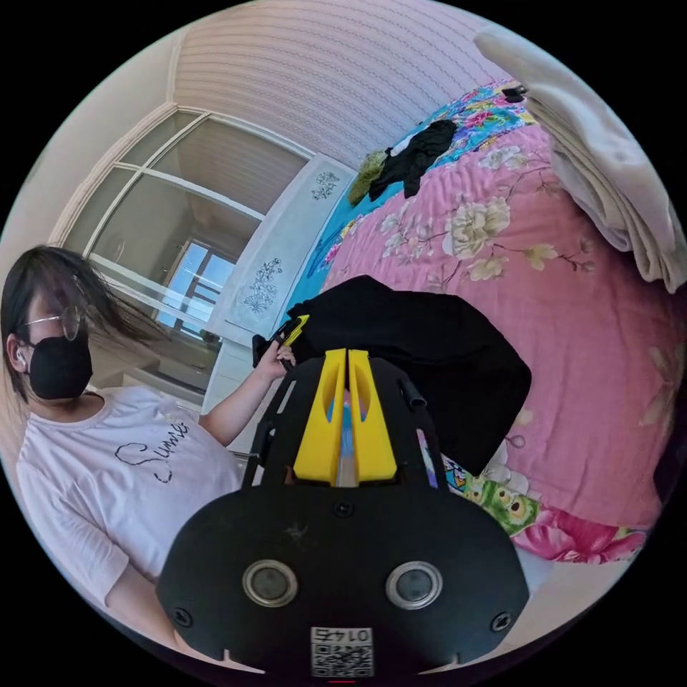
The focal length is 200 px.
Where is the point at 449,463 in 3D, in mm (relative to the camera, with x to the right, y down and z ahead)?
(150, 162, 244)

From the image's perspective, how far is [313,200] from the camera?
1.409 m

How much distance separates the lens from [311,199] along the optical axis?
140.1 centimetres

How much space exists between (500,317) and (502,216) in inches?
8.59

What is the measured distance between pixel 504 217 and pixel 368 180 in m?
1.126

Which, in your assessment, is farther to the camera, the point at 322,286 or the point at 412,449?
the point at 322,286

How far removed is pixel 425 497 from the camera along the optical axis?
0.045m

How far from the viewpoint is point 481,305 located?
261mm

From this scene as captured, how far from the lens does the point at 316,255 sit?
1359 mm

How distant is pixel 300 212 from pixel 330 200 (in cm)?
30.5

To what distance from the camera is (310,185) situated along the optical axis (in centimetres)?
138.5

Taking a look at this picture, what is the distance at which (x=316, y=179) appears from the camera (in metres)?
1.397

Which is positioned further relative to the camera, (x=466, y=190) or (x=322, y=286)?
(x=322, y=286)

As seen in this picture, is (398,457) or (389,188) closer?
(398,457)

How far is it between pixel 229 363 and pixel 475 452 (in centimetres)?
158.5

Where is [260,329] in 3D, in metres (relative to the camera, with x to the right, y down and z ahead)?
(-0.607, -0.157, 1.342)

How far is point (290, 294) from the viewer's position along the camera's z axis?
4.592 feet

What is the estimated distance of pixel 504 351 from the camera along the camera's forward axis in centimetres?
20.6

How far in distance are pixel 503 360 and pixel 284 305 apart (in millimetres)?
1390

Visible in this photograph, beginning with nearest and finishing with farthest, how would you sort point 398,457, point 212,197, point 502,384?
point 398,457 < point 502,384 < point 212,197

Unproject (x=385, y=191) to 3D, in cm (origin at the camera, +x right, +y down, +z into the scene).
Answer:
(19.3, -78.6, 79.4)

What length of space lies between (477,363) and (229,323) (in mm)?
1438

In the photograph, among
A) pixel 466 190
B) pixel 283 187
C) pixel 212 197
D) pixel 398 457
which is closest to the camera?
pixel 398 457
